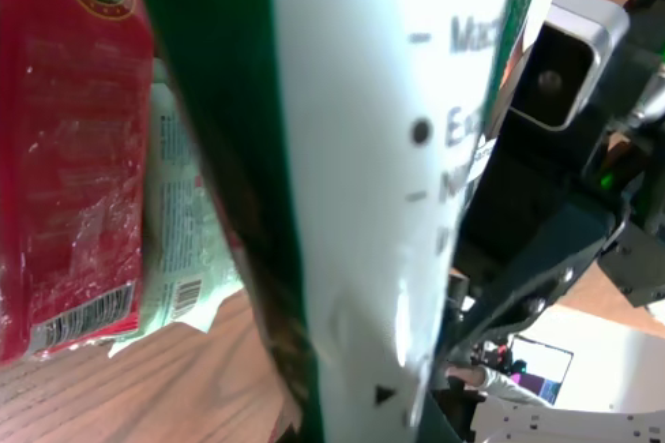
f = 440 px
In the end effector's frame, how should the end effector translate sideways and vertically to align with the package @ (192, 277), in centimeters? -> 7.8 centimeters to the left; 4.2 centimeters down
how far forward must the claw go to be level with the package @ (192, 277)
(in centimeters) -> 9.7 centimeters
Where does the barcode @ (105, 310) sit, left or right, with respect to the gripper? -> left
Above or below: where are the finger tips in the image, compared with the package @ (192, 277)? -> below
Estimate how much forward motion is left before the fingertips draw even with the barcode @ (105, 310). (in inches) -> 2.3 inches
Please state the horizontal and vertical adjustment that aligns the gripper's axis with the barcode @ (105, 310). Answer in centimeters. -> 9.5 centimeters to the left; 3.1 centimeters down
